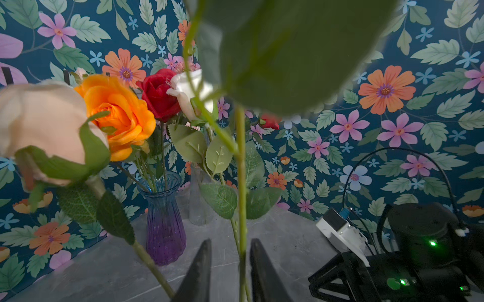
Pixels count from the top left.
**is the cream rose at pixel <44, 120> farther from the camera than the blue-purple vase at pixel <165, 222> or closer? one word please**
closer

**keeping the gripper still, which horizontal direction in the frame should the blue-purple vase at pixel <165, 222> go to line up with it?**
right

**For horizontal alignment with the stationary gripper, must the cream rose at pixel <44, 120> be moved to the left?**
no

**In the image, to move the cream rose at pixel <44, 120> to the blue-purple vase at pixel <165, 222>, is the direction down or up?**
down

